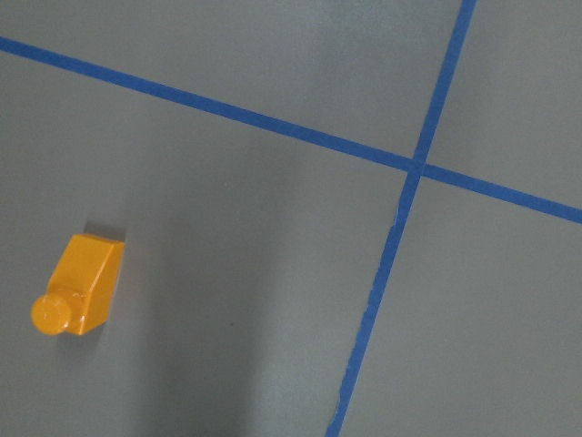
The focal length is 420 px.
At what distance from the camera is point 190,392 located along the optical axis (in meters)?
0.322

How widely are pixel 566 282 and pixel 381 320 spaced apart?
14.1 centimetres

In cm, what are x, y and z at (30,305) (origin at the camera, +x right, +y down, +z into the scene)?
(-20.1, 6.8, 32.2)

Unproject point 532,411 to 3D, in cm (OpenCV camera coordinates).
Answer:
(18.2, 14.7, 31.7)

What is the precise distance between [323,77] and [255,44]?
0.184 ft

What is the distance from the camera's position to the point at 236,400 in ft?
1.053

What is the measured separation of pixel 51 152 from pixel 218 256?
149 mm

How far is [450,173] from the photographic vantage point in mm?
313

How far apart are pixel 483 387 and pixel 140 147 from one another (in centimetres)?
31.6

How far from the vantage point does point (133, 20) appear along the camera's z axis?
1.030ft

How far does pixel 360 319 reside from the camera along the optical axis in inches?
12.50

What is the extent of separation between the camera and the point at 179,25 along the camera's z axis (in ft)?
1.028

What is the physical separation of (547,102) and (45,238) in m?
0.390

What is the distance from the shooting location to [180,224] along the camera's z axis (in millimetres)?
318

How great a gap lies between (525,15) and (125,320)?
0.376 m

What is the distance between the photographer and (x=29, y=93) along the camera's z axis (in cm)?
31.7

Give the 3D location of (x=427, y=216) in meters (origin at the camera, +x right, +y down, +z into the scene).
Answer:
(0.101, -0.001, 0.314)

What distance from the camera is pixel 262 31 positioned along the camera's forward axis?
31.2cm
